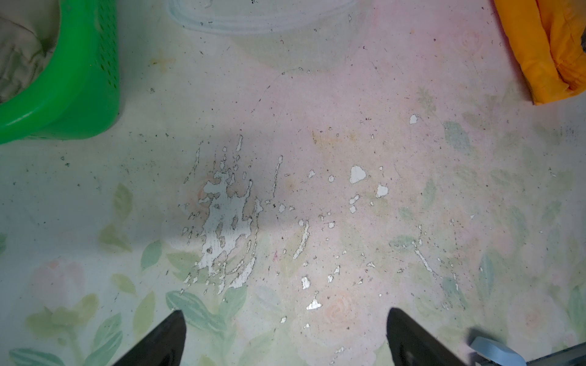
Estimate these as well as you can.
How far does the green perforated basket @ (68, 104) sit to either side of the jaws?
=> 12 cm left, more or less.
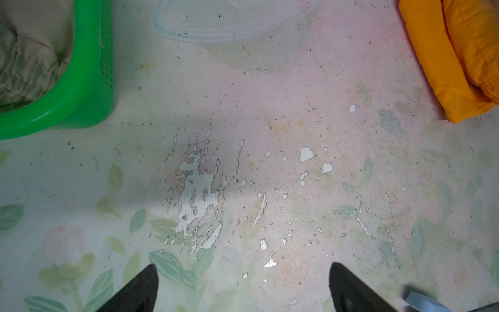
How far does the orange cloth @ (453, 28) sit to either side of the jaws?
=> 32 cm right, more or less.
